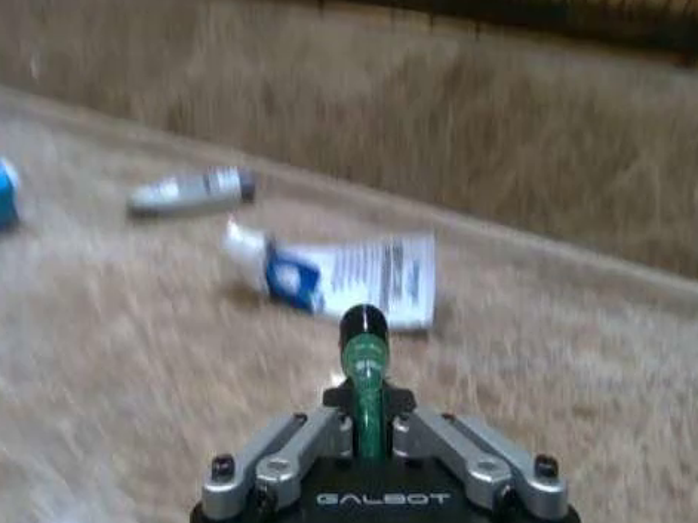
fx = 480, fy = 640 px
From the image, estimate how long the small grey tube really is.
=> 112 mm
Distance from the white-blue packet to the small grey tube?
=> 175 mm
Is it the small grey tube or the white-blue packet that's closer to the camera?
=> the white-blue packet
